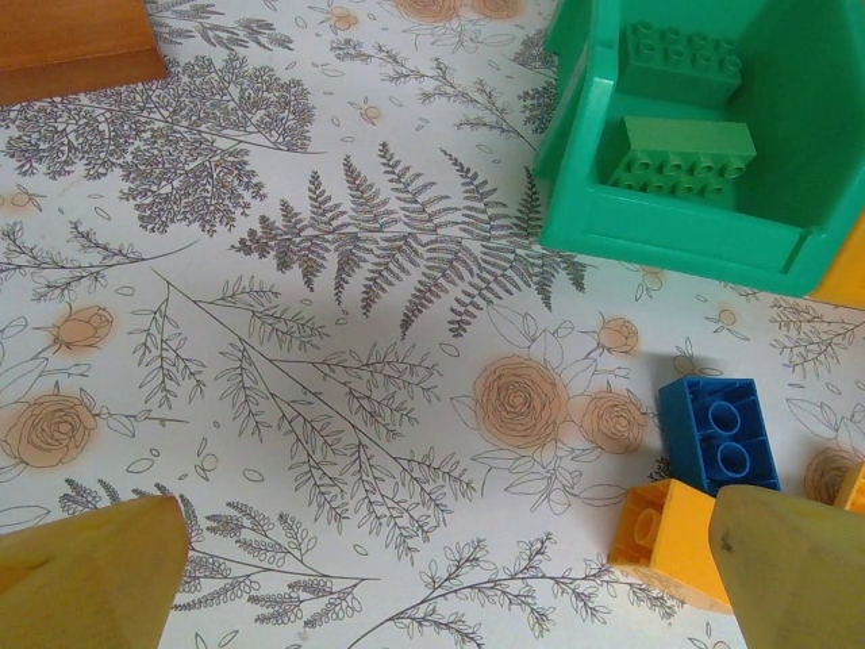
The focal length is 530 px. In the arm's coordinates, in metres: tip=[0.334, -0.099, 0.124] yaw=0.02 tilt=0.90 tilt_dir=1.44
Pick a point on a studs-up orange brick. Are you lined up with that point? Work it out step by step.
Studs-up orange brick: pixel (662, 537)
Where the gripper would land, going straight down: (393, 543)
Gap right in the picture ≈ 0.087 m
Gap up in the picture ≈ 0.000 m
Picture right, in the arm's axes = (cos(yaw), sin(yaw)) = (cos(0.02), sin(0.02)) = (1.000, 0.020)
Picture up, in the arm's axes = (-sin(yaw), cos(yaw)) = (-0.020, 1.000)
Move = gap right × picture right + gap up × picture up = 0.087 × (1.000, 0.020) + 0.000 × (-0.020, 1.000) = (0.087, 0.002) m
New position = tip + move = (0.334, -0.099) + (0.087, 0.002) = (0.421, -0.097) m
Distance to move = √(0.087² + 0.002²) = 0.087 m
Lined up (within 0.02 m)? 0.087 ≥ 0.02, so no
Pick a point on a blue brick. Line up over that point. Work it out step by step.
Blue brick: pixel (712, 429)
Where the gripper would land, going straight down: (393, 543)
Gap right in the picture ≈ 0.120 m
Gap up in the picture ≈ 0.040 m
Picture right, in the arm's axes = (cos(yaw), sin(yaw)) = (cos(0.02), sin(0.02)) = (1.000, 0.020)
Picture up, in the arm's axes = (-sin(yaw), cos(yaw)) = (-0.020, 1.000)
Move = gap right × picture right + gap up × picture up = 0.120 × (1.000, 0.020) + 0.040 × (-0.020, 1.000) = (0.119, 0.042) m
New position = tip + move = (0.334, -0.099) + (0.119, 0.042) = (0.453, -0.057) m
Distance to move = √(0.119² + 0.042²) = 0.126 m
Lined up before moving (within 0.02 m)? 0.126 ≥ 0.02, so no
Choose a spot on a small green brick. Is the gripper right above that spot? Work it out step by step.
Small green brick: pixel (668, 64)
Where the gripper would land, going straight down: (393, 543)
Gap right in the picture ≈ 0.138 m
Gap up in the picture ≈ 0.234 m
Picture right, in the arm's axes = (cos(yaw), sin(yaw)) = (cos(0.02), sin(0.02)) = (1.000, 0.020)
Picture up, in the arm's axes = (-sin(yaw), cos(yaw)) = (-0.020, 1.000)
Move = gap right × picture right + gap up × picture up = 0.138 × (1.000, 0.020) + 0.234 × (-0.020, 1.000) = (0.133, 0.237) m
New position = tip + move = (0.334, -0.099) + (0.133, 0.237) = (0.467, 0.138) m
Distance to move = √(0.133² + 0.237²) = 0.272 m
Lined up (within 0.02 m)? 0.272 ≥ 0.02, so no
